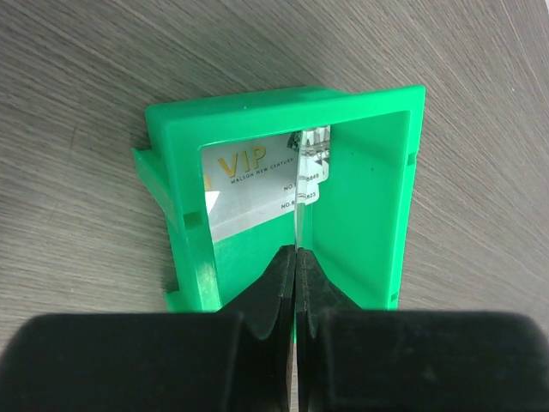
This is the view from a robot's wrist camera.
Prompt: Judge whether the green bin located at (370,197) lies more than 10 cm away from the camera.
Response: Yes

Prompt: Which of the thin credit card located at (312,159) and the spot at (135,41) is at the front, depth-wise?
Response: The spot at (135,41)

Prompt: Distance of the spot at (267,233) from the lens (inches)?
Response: 9.9 in

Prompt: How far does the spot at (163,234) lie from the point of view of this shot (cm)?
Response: 21.6 cm

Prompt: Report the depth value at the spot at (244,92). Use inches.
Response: 8.2 in

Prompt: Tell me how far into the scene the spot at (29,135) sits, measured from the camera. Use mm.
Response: 166 mm

